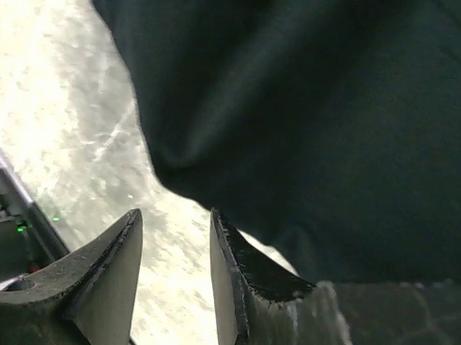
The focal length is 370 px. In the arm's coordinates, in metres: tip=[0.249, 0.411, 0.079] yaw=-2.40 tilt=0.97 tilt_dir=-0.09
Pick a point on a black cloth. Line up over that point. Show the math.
Black cloth: at (306, 81)
Where the gripper would land: (249, 195)
Error right in the picture ≈ 0.026 m
Error up in the picture ≈ 0.055 m
Picture right, in the arm's axes = (cos(yaw), sin(yaw)) = (cos(-2.40), sin(-2.40)) = (-0.737, -0.675)
Picture up, in the arm's axes = (-sin(yaw), cos(yaw)) = (0.675, -0.737)
Move = error right * picture right + error up * picture up = 0.026 * (-0.737, -0.675) + 0.055 * (0.675, -0.737) = (0.018, -0.058) m
New position = tip + move = (0.249, 0.411) + (0.018, -0.058) = (0.267, 0.353) m
Length of the move = sqrt(0.018^2 + (-0.058)^2) = 0.061 m
Lined up to begin with (within 0.02 m)? 0.061 >= 0.02, so no
